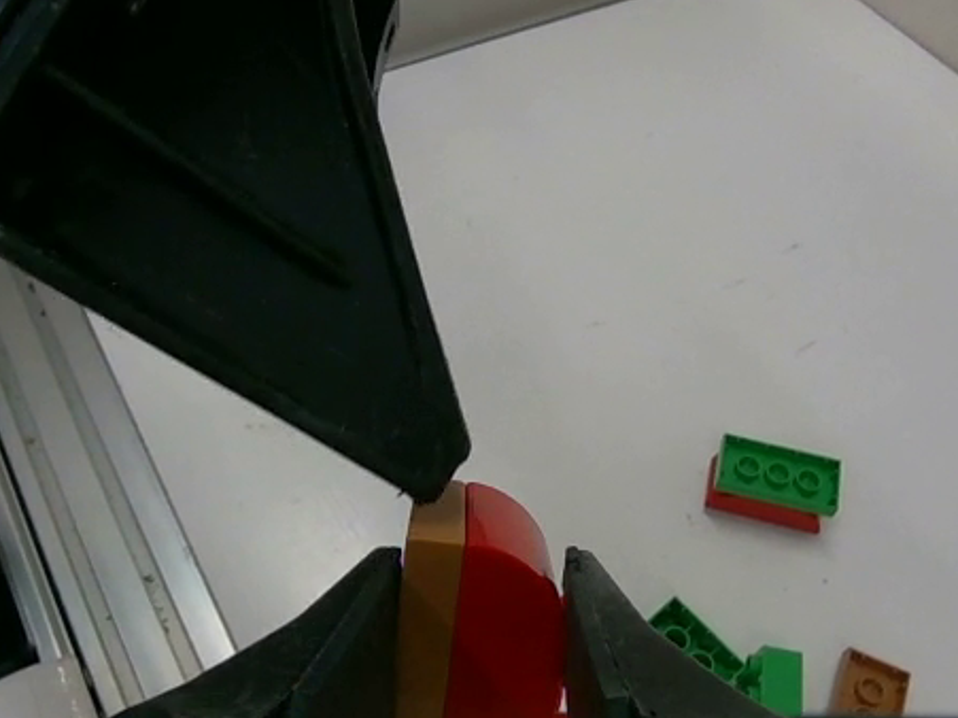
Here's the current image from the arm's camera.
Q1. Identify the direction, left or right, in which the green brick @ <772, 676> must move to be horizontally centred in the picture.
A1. left

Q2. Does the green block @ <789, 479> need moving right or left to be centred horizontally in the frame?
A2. left

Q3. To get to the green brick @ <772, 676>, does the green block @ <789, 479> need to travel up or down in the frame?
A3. down

